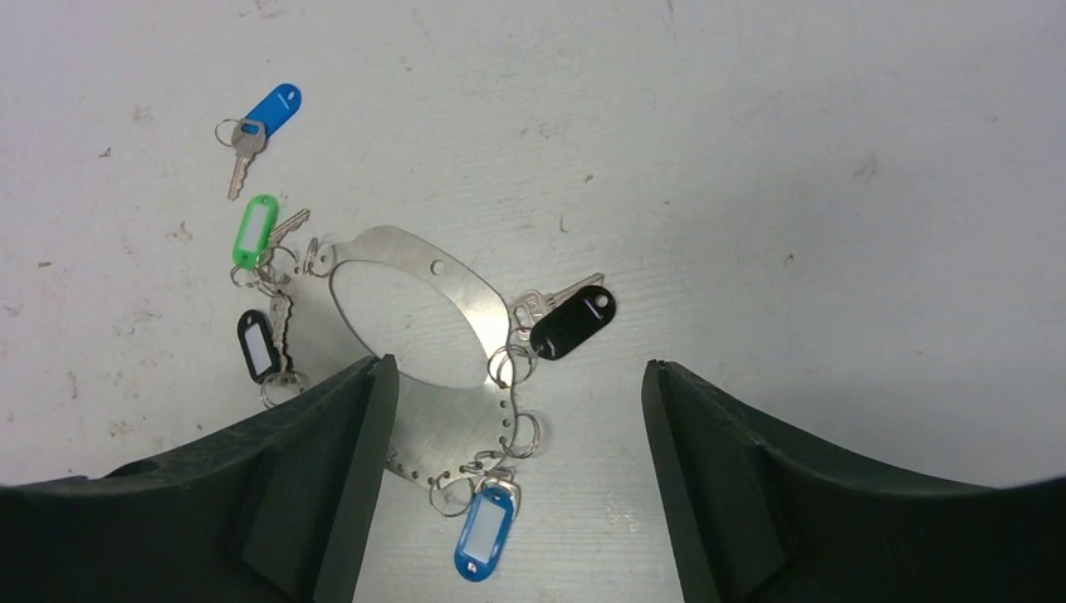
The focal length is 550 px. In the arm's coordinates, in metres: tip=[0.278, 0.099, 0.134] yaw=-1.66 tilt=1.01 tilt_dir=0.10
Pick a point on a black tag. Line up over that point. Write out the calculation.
Black tag: pixel (582, 314)
Where the gripper would land: (595, 364)
Error right in the picture ≈ -0.006 m
Error up in the picture ≈ 0.025 m
Picture right, in the arm's axes = (cos(yaw), sin(yaw)) = (cos(-1.66), sin(-1.66)) = (-0.089, -0.996)
Picture up, in the arm's axes = (-sin(yaw), cos(yaw)) = (0.996, -0.089)
Move = error right × picture right + error up × picture up = -0.006 × (-0.089, -0.996) + 0.025 × (0.996, -0.089) = (0.025, 0.004) m
Target = tip + move = (0.278, 0.099) + (0.025, 0.004) = (0.303, 0.103) m
Distance to move = √(0.025² + 0.004²) = 0.025 m
Lined up before the move (within 0.02 m)? 0.025 ≥ 0.02, so no
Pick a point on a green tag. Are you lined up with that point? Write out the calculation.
Green tag: pixel (260, 212)
Where the gripper would land: (595, 364)
Error right in the picture ≈ -0.209 m
Error up in the picture ≈ 0.093 m
Picture right, in the arm's axes = (cos(yaw), sin(yaw)) = (cos(-1.66), sin(-1.66)) = (-0.089, -0.996)
Picture up, in the arm's axes = (-sin(yaw), cos(yaw)) = (0.996, -0.089)
Move = error right × picture right + error up × picture up = -0.209 × (-0.089, -0.996) + 0.093 × (0.996, -0.089) = (0.111, 0.200) m
Target = tip + move = (0.278, 0.099) + (0.111, 0.200) = (0.389, 0.299) m
Distance to move = √(0.111² + 0.200²) = 0.229 m
Lined up (within 0.02 m)? 0.229 ≥ 0.02, so no
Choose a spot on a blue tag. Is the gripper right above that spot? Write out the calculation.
Blue tag: pixel (279, 106)
Where the gripper would land: (595, 364)
Error right in the picture ≈ -0.199 m
Error up in the picture ≈ 0.161 m
Picture right, in the arm's axes = (cos(yaw), sin(yaw)) = (cos(-1.66), sin(-1.66)) = (-0.089, -0.996)
Picture up, in the arm's axes = (-sin(yaw), cos(yaw)) = (0.996, -0.089)
Move = error right × picture right + error up × picture up = -0.199 × (-0.089, -0.996) + 0.161 × (0.996, -0.089) = (0.178, 0.184) m
Target = tip + move = (0.278, 0.099) + (0.178, 0.184) = (0.456, 0.283) m
Distance to move = √(0.178² + 0.184²) = 0.256 m
Lined up (within 0.02 m)? 0.256 ≥ 0.02, so no
